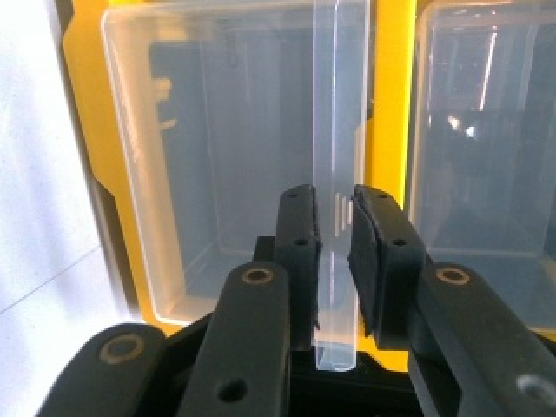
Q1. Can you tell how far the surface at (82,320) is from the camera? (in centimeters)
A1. Roughly 15.2 centimeters.

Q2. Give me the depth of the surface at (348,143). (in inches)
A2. Roughly 3.6 inches.

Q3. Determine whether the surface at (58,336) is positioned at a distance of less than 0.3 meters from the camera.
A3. Yes.

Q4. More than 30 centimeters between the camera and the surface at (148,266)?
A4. No.

